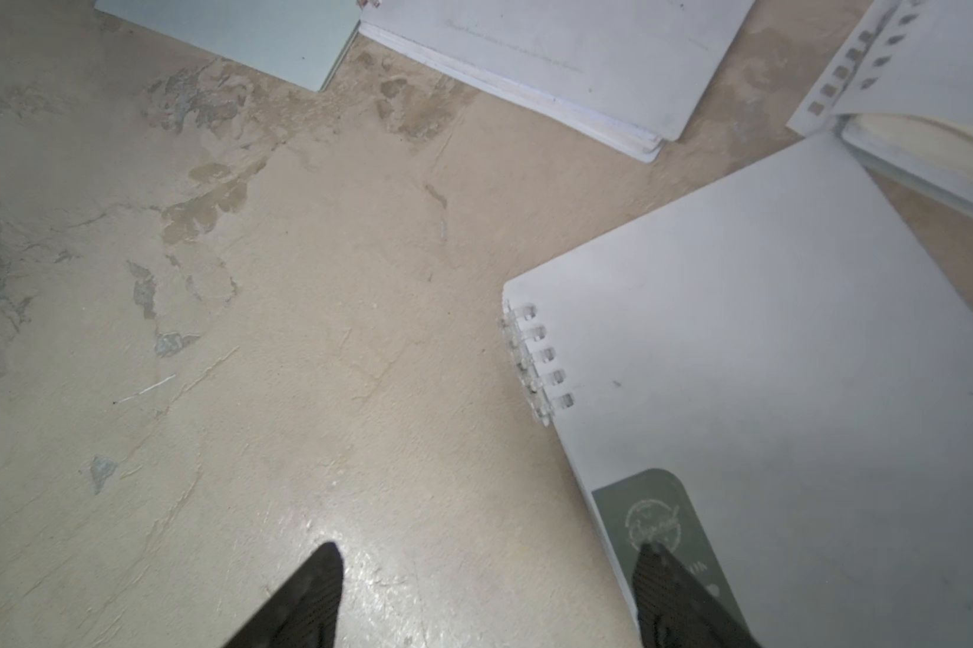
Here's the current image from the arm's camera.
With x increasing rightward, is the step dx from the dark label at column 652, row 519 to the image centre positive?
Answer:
no
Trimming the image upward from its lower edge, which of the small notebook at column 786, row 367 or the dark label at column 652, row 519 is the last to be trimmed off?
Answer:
the small notebook
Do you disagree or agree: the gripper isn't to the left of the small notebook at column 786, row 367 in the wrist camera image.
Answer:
disagree
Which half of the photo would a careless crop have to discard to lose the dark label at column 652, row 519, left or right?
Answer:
right
